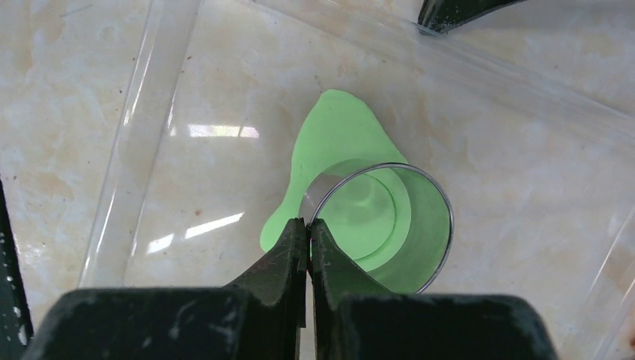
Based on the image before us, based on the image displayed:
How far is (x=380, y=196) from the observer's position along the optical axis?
0.215m

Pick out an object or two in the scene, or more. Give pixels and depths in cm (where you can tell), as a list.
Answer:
- clear tray (142, 97)
- metal ring cutter (442, 247)
- dough (341, 131): 21.0 cm

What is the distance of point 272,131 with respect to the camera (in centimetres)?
21.2

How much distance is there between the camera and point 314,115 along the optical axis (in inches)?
8.29

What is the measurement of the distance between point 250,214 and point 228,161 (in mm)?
39

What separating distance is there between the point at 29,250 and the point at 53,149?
0.230 ft

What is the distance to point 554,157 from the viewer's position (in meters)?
0.237

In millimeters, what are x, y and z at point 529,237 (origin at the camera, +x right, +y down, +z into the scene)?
(164, 42, 247)

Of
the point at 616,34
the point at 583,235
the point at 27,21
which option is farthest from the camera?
the point at 583,235

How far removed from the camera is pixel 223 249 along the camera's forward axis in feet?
0.733

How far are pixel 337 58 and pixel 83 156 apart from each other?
0.173m

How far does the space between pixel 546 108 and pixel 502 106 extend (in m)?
0.034

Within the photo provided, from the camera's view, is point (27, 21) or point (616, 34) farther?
point (616, 34)

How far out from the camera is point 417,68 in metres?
0.214

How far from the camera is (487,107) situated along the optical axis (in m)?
0.224

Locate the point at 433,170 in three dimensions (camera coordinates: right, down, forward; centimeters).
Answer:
(8.2, -0.8, 22.9)

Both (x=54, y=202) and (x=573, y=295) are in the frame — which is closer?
(x=54, y=202)

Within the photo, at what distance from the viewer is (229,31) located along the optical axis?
19.8 cm
